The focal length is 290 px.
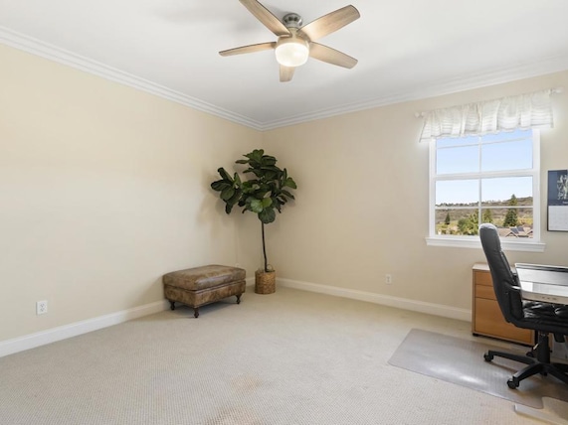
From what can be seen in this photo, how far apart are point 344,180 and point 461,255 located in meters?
1.74

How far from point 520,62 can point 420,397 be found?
319 centimetres

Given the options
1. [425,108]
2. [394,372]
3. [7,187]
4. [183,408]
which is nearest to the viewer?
[183,408]

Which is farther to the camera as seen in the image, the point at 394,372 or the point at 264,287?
the point at 264,287

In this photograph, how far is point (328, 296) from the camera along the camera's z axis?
13.9 feet

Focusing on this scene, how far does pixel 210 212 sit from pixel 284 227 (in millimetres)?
1230

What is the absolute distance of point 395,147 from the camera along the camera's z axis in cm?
370

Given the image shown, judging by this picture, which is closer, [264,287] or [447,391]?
[447,391]

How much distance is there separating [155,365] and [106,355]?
0.51m

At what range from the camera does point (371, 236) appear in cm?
391

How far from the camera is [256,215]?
496 cm

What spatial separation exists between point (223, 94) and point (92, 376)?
325cm

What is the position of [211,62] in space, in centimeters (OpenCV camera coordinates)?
(-73, -152, 299)

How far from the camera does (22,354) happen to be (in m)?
2.56

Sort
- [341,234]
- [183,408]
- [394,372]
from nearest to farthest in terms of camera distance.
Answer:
1. [183,408]
2. [394,372]
3. [341,234]

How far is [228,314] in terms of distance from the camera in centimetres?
354

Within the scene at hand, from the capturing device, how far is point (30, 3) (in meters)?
2.20

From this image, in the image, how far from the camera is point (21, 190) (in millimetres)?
2670

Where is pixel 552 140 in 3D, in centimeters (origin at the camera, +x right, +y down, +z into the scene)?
(262, -70, 277)

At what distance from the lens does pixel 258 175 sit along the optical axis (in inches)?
176

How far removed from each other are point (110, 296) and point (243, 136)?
2908 millimetres

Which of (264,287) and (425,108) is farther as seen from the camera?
(264,287)

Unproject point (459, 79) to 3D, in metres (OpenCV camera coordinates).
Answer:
(1.95, -1.48, 3.19)
